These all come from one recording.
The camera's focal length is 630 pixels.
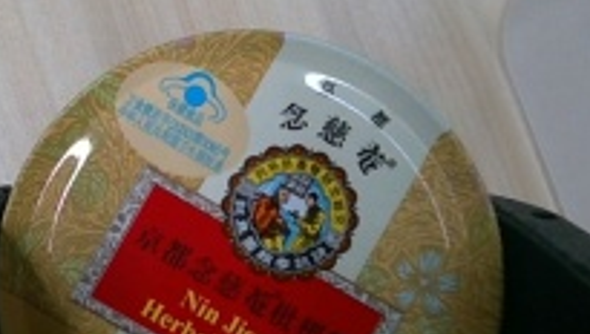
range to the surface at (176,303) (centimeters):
7.2
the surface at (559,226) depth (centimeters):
8.9
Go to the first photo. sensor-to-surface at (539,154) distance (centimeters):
19.2
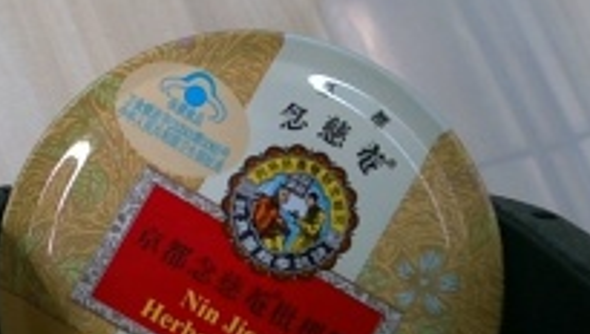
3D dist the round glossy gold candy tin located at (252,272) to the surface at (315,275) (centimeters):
0.7
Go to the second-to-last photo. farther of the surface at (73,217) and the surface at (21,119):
surface at (21,119)
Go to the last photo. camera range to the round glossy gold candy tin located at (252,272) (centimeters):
7.4
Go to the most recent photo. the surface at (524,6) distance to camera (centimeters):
24.8
